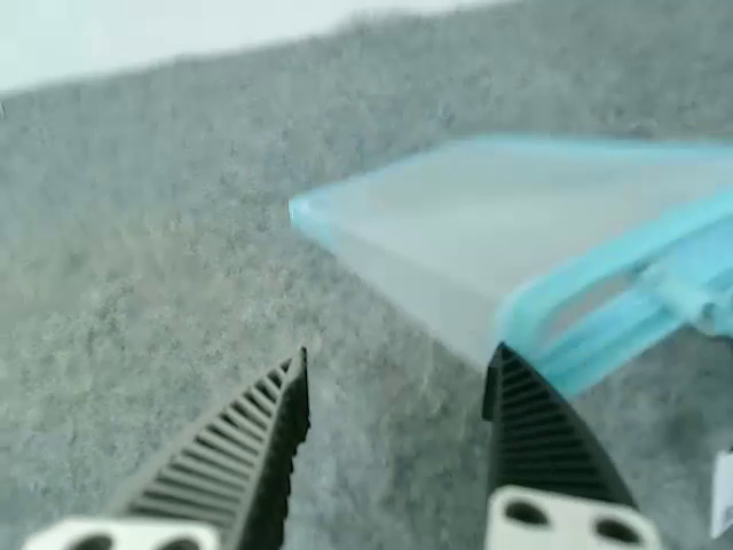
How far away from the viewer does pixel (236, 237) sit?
314 mm
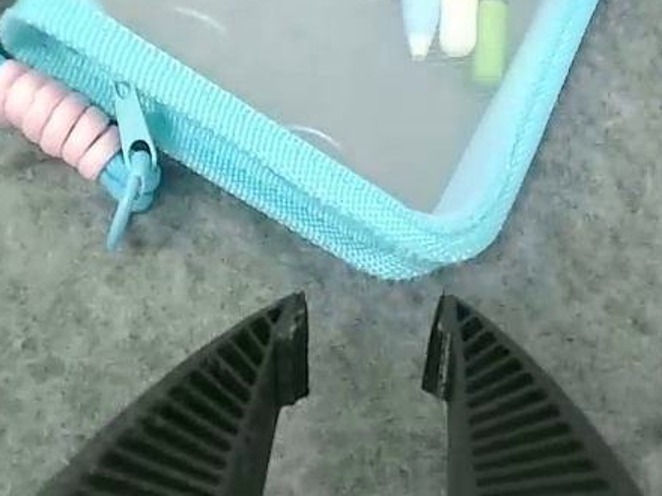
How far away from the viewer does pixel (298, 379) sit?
124 mm
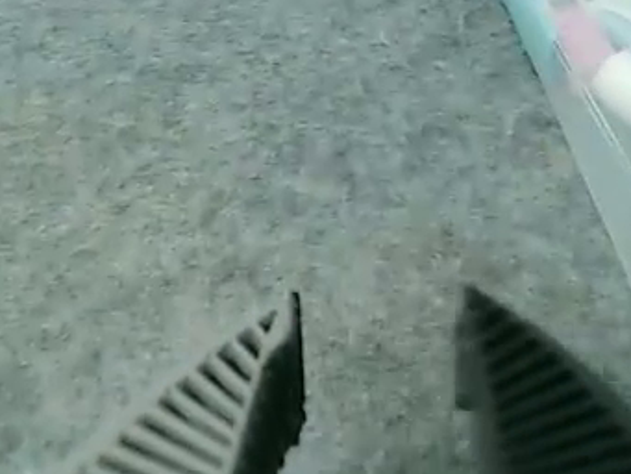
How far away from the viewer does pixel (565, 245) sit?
241 mm
